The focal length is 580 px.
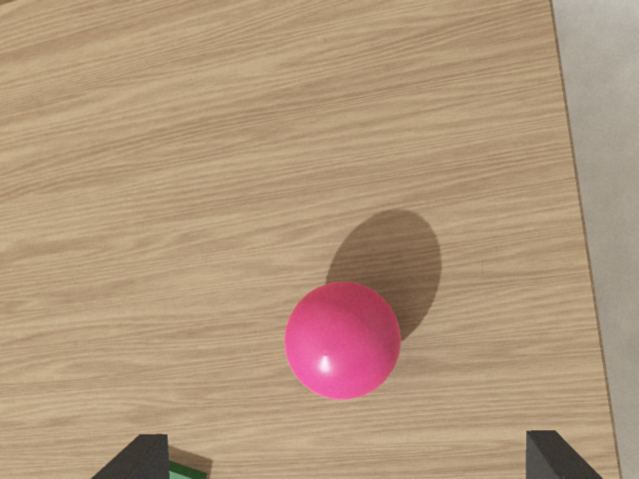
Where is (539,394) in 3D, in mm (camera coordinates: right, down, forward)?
(134, 95, 346)

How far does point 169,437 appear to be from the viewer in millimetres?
426

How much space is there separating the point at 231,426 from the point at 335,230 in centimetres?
15.8

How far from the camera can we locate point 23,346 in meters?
0.462

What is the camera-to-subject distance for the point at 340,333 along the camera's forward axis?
31.3 centimetres

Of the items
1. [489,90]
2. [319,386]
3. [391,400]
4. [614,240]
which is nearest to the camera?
[319,386]

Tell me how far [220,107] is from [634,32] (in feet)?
2.565

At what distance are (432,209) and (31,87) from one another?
0.316 meters

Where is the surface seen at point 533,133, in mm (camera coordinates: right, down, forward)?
(129, -64, 342)

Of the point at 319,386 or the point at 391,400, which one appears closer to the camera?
the point at 319,386

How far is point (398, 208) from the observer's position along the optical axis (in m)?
0.369

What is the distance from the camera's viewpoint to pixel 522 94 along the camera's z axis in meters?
0.343

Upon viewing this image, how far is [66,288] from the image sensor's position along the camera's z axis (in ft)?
1.470

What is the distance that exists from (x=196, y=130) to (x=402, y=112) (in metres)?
0.146

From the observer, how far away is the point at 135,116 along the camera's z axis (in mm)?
424

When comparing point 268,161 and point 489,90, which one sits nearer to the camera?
point 489,90

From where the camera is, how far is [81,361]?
0.446 metres
